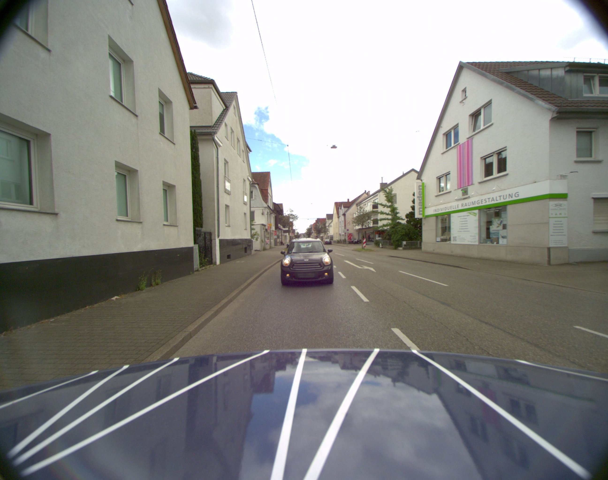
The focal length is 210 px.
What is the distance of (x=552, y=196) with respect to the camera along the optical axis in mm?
9349

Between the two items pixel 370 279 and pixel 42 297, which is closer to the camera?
pixel 42 297

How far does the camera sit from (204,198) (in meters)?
11.7

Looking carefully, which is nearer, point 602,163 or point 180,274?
point 180,274

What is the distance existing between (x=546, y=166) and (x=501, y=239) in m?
4.15

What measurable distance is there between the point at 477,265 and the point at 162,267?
14.4 m

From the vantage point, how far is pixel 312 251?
1009 cm

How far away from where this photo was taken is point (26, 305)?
3.59 metres

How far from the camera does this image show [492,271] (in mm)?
9705

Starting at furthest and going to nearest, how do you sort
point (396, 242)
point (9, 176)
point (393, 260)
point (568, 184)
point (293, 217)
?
point (293, 217) → point (396, 242) → point (393, 260) → point (568, 184) → point (9, 176)

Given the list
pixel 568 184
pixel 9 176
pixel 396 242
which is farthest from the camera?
pixel 396 242

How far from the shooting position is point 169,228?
7.86 m

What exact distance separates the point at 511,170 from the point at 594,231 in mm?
4268

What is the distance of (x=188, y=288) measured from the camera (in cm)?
703

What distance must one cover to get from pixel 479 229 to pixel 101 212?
1748 cm

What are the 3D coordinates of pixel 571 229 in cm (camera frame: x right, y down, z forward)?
(1188, -59, 953)

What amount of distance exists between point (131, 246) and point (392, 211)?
102ft

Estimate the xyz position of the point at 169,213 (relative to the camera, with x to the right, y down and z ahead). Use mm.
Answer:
(-5013, -1070, 7860)

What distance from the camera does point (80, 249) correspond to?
449 cm

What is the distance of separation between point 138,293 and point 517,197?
1651cm

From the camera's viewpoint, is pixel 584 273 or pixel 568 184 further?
pixel 568 184

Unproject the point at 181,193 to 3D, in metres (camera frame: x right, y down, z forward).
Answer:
(-4.80, -1.88, 8.30)

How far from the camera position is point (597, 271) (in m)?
8.29
